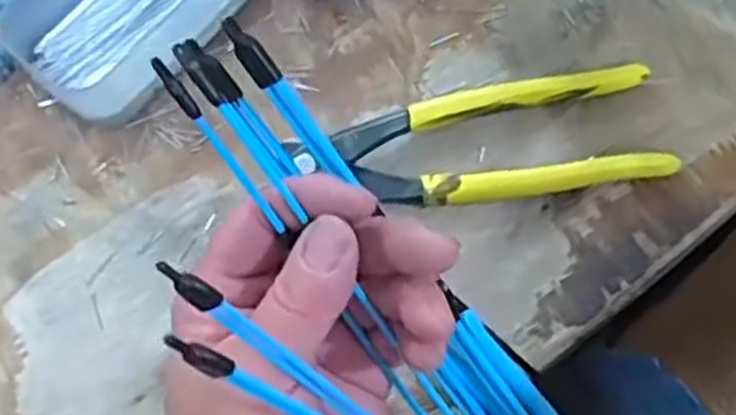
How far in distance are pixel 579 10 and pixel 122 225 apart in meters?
0.226

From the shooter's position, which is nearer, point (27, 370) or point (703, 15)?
point (27, 370)

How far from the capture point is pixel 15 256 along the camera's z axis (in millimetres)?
348

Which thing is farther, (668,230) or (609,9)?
(609,9)

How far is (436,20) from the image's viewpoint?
378 millimetres

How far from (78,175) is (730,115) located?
0.284m

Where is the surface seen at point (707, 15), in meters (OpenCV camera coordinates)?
(0.155, -0.088, 0.373)

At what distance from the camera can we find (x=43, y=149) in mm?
366

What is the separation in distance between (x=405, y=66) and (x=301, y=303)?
0.170 m

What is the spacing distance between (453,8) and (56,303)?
0.707ft

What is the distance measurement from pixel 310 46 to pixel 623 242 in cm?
16.3

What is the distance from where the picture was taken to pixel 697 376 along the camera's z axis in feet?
2.293

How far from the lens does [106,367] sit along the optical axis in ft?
1.074

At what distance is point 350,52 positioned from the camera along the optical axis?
376mm

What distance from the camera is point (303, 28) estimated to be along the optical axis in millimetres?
382

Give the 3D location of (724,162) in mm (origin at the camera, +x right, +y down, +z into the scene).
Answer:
(150, -19, 346)

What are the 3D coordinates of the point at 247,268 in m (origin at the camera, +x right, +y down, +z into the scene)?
(-0.036, 0.018, 0.250)

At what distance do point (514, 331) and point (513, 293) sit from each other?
1.5 centimetres

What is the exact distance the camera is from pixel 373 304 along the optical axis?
255mm

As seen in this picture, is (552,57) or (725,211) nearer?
(725,211)

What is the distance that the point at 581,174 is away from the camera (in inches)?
13.33
